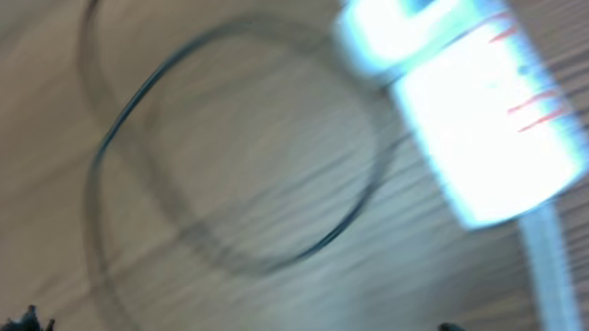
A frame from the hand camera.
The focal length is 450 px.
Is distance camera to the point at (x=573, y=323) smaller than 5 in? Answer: no
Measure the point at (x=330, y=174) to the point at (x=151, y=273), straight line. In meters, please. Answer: Approximately 0.158 m.
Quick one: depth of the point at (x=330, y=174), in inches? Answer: Estimated at 12.4 in.
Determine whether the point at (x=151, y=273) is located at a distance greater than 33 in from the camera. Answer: no
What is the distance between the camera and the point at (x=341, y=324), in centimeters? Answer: Somewhere near 29.5 cm.
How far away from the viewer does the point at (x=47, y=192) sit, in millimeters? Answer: Approximately 378 mm.
